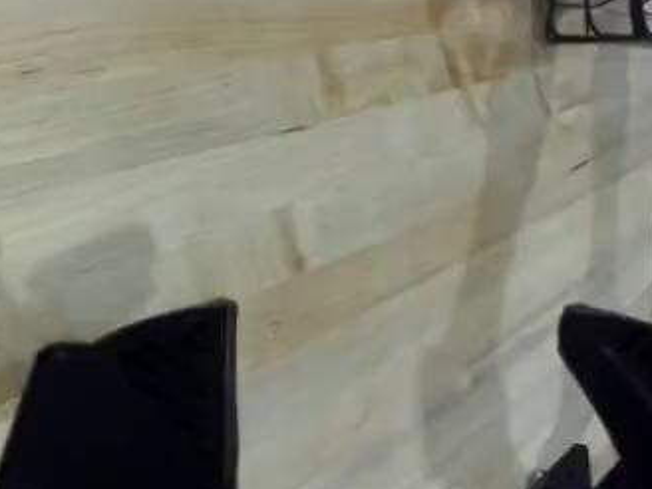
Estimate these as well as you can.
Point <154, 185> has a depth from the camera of 15.1 inches.
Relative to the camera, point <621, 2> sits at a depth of 32.5 inches.
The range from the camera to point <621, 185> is 33.2 inches.
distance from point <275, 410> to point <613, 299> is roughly 20.3 inches
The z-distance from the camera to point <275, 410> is 17.9 inches.
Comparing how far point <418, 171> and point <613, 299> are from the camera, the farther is point <613, 299>.
